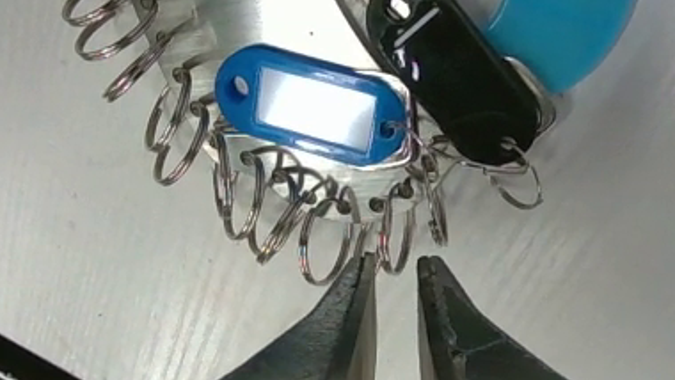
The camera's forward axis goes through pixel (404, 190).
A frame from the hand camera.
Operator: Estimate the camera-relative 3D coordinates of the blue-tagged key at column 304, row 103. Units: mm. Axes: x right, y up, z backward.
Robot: [-25, 21, -171]
